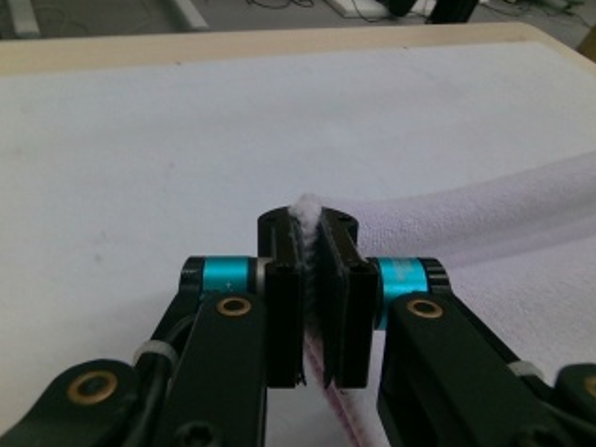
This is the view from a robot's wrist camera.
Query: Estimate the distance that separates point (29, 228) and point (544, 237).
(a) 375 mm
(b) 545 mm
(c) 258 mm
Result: c
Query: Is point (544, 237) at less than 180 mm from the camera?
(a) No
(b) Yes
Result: a
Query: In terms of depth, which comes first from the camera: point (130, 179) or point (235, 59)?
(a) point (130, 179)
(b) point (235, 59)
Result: a
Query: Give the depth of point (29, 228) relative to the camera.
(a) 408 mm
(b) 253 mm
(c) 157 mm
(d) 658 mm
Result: c
